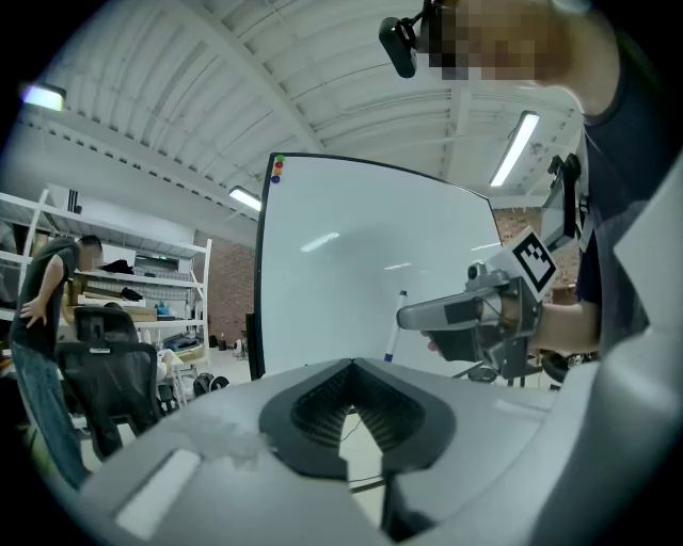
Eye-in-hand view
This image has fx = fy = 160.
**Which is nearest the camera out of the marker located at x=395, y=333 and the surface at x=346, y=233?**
the marker located at x=395, y=333

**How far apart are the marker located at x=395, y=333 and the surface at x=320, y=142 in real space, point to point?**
approx. 2022 millimetres

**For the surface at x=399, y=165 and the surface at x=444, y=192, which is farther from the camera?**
the surface at x=399, y=165

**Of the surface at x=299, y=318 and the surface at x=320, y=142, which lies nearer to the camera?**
the surface at x=299, y=318

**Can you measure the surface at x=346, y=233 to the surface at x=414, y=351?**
approx. 441 millimetres

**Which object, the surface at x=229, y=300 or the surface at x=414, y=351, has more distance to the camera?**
the surface at x=229, y=300

